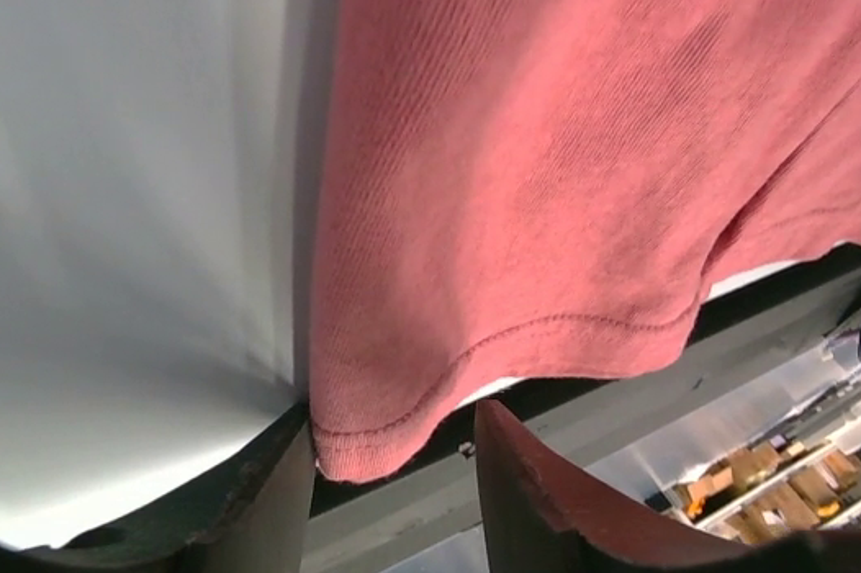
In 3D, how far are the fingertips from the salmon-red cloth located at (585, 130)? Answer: 0.075 m
